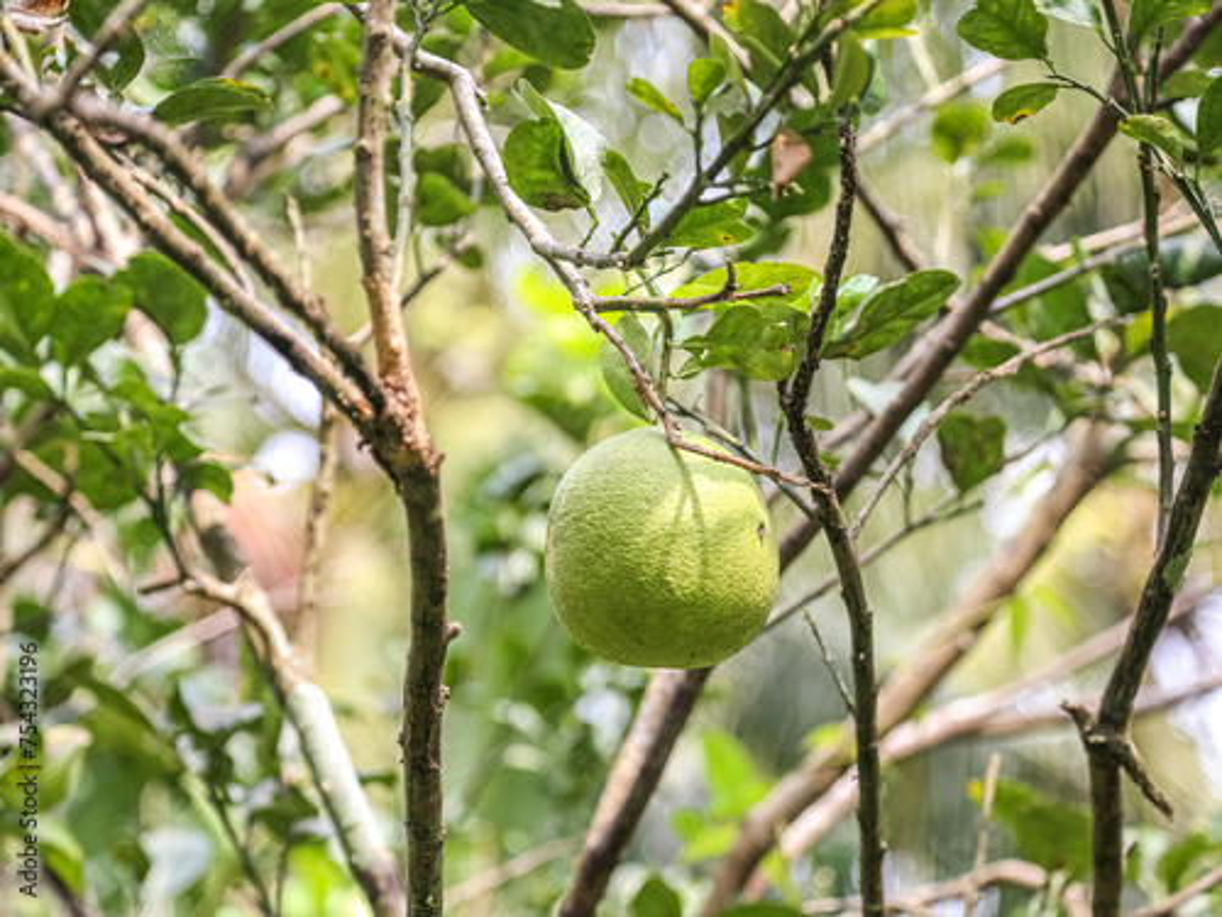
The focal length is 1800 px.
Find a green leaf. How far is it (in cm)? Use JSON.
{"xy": [753, 282], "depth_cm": 104.2}
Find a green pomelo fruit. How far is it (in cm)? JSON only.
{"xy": [661, 553], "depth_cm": 98.9}
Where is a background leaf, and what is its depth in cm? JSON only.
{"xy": [890, 314], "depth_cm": 107.3}
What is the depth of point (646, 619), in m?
0.988
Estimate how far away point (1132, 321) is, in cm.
131.5
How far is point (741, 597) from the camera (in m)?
1.007
